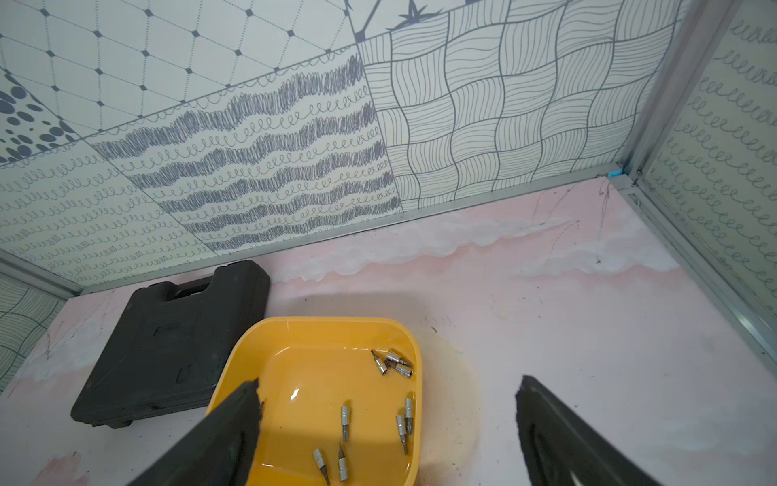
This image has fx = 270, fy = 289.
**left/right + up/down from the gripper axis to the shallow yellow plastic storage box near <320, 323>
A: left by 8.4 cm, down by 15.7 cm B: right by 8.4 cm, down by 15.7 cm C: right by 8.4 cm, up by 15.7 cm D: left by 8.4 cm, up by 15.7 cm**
A

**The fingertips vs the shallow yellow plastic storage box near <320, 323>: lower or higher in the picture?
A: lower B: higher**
A

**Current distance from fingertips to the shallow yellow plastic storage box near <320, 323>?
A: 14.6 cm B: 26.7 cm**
B

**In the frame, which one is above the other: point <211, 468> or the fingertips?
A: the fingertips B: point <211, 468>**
A

